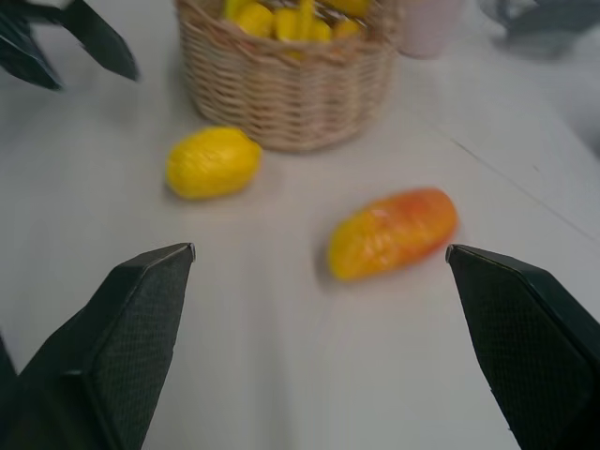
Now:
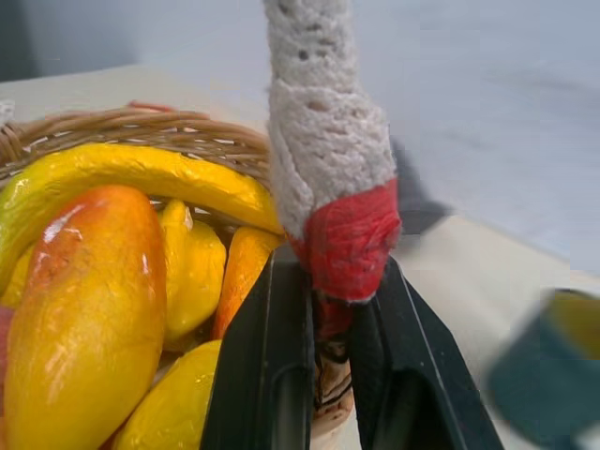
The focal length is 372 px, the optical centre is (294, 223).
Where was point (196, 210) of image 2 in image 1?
out of view
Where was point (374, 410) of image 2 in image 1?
on the gripper
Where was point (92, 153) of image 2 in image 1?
out of view
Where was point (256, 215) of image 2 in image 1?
out of view
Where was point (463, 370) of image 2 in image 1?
on the gripper
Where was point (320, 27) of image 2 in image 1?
out of view
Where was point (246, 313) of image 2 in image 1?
on the gripper
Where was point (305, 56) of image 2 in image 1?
out of view
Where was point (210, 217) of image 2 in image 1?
out of view
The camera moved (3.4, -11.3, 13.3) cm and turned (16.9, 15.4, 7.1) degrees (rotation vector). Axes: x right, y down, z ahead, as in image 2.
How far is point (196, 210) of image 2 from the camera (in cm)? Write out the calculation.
In image 1: out of view, so can't triangulate
Depth by eye ≈ 20.4 cm
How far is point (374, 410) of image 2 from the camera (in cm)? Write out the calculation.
In image 1: it moves with the camera, so can't triangulate
Depth by eye ≈ 6.2 cm
